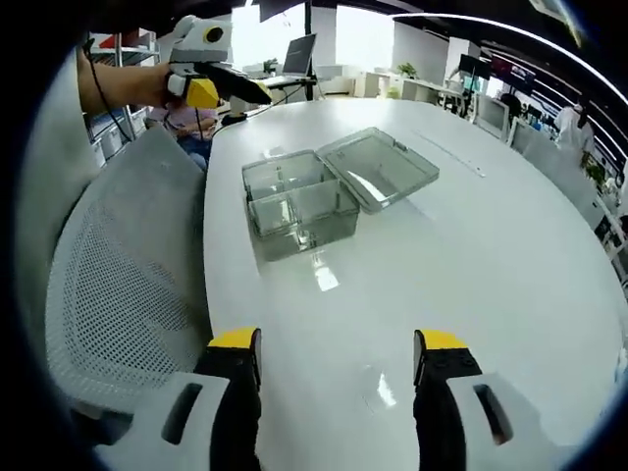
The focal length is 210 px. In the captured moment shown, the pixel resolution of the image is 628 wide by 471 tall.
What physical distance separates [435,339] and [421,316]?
4.35 inches

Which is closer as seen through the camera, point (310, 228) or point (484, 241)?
point (310, 228)

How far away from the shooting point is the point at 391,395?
136mm

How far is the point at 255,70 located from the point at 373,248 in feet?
9.06

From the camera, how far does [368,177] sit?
0.878ft

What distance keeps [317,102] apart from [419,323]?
90.8 cm

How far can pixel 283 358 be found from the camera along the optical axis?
0.523ft

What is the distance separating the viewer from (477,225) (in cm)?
27.7

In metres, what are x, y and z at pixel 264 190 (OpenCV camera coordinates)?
(-0.106, -0.076, 0.312)

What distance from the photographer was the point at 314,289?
0.680 feet

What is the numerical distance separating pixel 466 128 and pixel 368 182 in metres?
0.85

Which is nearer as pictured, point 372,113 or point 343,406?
point 343,406

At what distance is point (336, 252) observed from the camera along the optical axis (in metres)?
0.24

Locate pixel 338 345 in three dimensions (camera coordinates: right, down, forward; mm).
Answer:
(6, 97, 169)

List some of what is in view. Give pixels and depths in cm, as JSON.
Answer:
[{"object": "white table", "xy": [471, 255], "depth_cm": 23.7}]

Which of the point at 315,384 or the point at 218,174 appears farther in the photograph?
the point at 218,174

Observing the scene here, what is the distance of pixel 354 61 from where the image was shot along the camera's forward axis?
10.364 ft

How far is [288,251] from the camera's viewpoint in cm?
22.4
